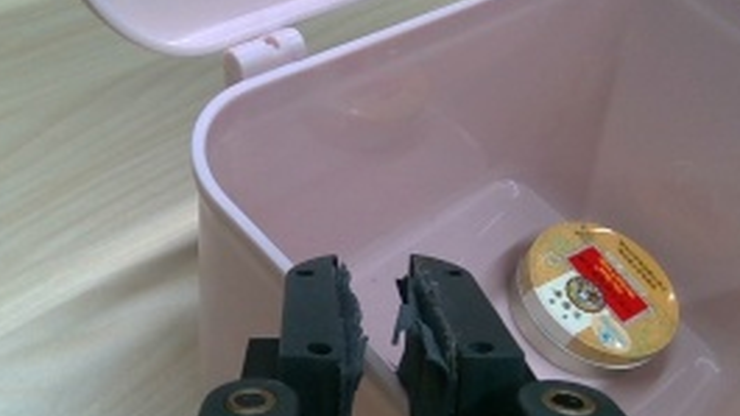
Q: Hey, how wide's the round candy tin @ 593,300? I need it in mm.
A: Width-wise, the round candy tin @ 593,300 comes in at 67 mm.
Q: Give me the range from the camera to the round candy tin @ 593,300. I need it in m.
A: In camera coordinates, the round candy tin @ 593,300 has a depth of 0.256 m.
